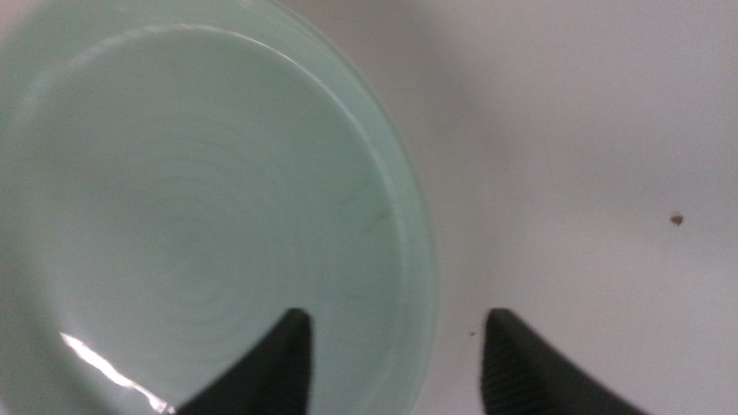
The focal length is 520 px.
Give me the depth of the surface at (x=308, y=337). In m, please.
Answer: approximately 0.11 m
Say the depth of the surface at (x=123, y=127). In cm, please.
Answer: approximately 20 cm
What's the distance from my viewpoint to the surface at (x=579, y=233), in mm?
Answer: approximately 169 mm
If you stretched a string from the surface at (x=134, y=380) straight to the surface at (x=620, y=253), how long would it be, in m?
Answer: approximately 0.19 m
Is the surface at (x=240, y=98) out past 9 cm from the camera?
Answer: yes
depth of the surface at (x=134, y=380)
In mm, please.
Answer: approximately 212 mm
